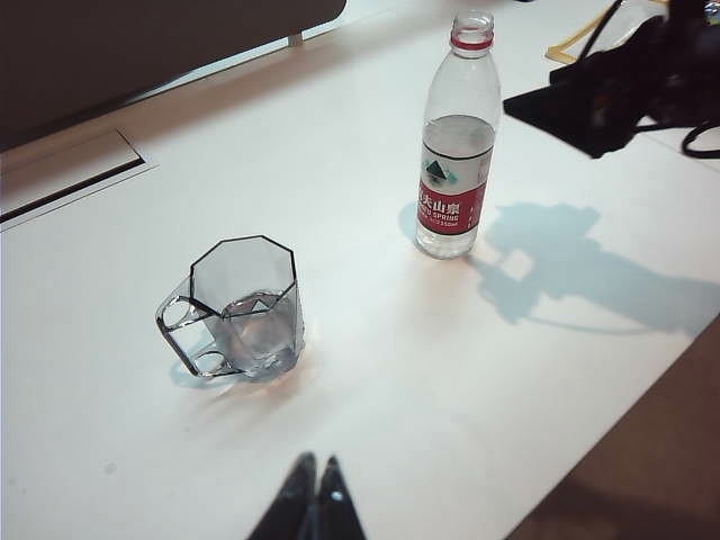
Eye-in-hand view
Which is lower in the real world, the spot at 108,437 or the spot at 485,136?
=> spot at 108,437
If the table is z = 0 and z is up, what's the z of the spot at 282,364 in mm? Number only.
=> 16
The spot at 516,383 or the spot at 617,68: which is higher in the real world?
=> spot at 617,68
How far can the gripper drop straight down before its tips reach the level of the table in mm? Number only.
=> 293
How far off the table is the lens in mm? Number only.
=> 390
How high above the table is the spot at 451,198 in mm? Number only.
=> 82
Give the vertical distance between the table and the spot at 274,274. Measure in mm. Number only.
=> 69
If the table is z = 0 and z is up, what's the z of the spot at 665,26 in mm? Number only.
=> 250
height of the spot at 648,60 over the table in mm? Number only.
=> 234
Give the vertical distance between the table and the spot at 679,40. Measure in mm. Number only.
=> 246
